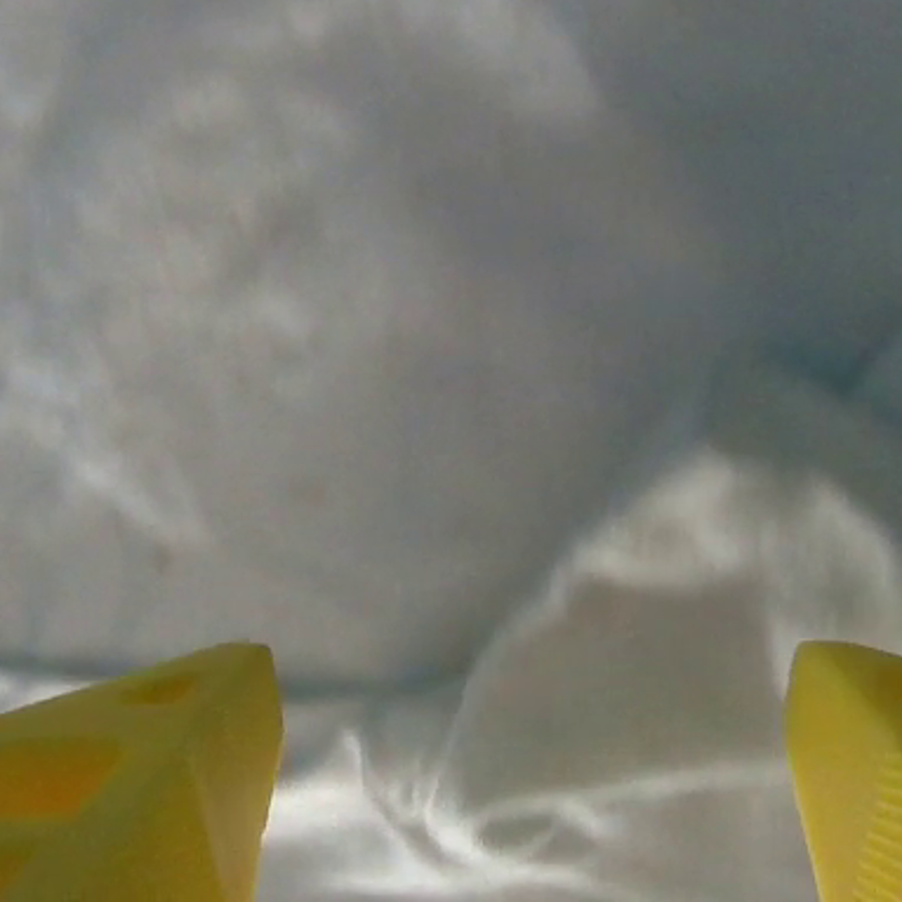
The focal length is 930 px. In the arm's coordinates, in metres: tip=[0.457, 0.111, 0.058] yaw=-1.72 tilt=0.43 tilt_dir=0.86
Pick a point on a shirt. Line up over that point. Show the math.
Shirt: pixel (702, 575)
Where the gripper would land: (640, 520)
Gap right in the picture ≈ 0.009 m
Gap up in the picture ≈ -0.008 m
Picture right, in the arm's axes = (cos(yaw), sin(yaw)) = (cos(-1.72), sin(-1.72)) = (-0.149, -0.989)
Picture up, in the arm's axes = (-sin(yaw), cos(yaw)) = (0.989, -0.149)
Move = gap right · picture right + gap up · picture up = 0.009 · (-0.149, -0.989) + (-0.008) · (0.989, -0.149) = (-0.009, -0.008) m
Target = tip + move = (0.457, 0.111) + (-0.009, -0.008) = (0.448, 0.103) m
Distance to move = √((-0.009)² + (-0.008)²) = 0.012 m
Lined up already (within 0.02 m)? 0.012 < 0.02, so yes
